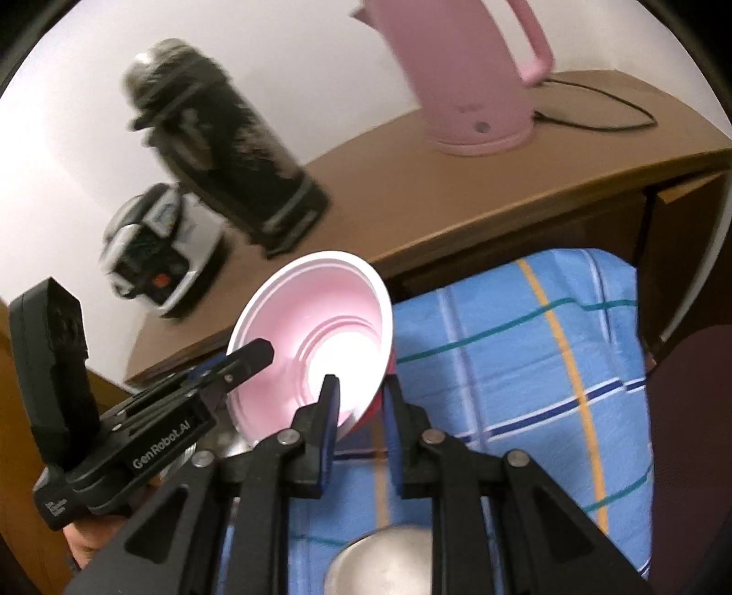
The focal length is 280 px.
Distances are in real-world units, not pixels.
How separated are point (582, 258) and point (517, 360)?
125 mm

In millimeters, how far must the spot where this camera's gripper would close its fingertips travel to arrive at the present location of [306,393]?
73

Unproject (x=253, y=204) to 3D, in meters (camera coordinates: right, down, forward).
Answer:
(-0.122, -0.127, 0.294)

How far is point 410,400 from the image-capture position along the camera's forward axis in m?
0.213

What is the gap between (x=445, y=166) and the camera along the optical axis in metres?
0.283

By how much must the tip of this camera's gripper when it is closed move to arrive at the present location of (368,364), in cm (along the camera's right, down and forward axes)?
(0.6, -0.4, 4.5)

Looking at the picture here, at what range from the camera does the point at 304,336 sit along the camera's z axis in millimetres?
195

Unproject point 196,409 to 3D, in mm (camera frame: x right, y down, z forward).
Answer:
(-73, 44, 105)

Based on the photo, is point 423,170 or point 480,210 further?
point 423,170

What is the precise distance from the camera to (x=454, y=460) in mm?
65

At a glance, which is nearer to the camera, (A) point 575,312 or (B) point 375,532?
(B) point 375,532

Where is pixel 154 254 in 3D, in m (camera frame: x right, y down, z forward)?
(-0.318, -0.091, 0.346)

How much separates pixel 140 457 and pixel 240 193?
28.8cm

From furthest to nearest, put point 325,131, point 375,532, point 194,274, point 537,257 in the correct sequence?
1. point 325,131
2. point 194,274
3. point 537,257
4. point 375,532

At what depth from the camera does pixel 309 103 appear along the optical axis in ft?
1.440

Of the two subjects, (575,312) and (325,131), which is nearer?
(575,312)

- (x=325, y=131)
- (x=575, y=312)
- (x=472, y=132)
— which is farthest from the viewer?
(x=325, y=131)

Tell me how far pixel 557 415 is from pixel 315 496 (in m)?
0.171

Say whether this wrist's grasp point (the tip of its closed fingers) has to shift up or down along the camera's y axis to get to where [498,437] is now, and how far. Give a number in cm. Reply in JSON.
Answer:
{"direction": "down", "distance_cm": 5.0}

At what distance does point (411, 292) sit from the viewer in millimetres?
286

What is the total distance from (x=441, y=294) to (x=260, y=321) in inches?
6.40

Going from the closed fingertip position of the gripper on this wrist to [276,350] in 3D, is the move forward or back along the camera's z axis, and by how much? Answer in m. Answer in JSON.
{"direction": "forward", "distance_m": 0.056}

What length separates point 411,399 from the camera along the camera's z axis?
213mm

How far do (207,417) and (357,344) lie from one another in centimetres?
10.5

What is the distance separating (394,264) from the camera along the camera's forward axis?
257 mm

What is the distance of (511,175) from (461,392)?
21.0cm

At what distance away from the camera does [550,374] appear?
0.164 m
